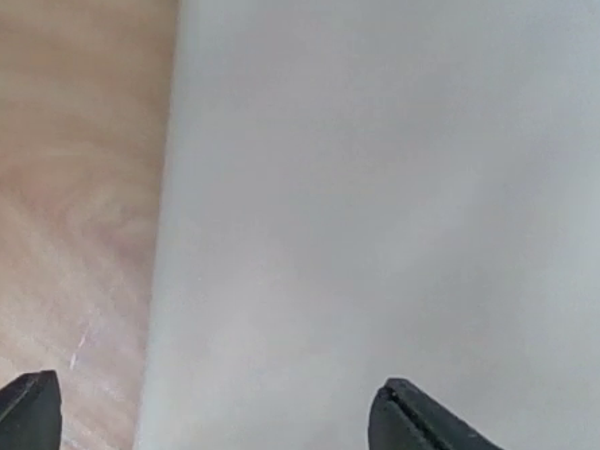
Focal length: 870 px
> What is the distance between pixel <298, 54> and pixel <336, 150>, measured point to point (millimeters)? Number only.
25
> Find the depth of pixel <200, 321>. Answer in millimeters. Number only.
221
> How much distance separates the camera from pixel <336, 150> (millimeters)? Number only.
213
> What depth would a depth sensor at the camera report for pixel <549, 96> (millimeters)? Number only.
204
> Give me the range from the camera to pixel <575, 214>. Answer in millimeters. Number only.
204
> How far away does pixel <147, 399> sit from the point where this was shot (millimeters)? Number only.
224
